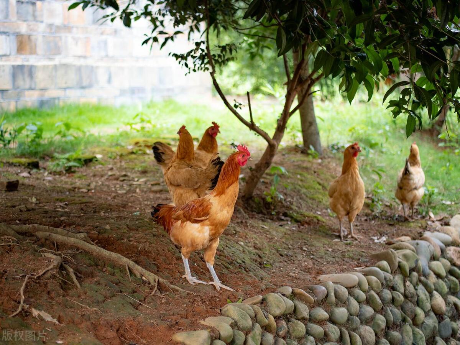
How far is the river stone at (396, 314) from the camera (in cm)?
518.0
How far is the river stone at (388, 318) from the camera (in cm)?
507.8
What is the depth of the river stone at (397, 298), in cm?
527.3
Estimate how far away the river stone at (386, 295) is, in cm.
514.1
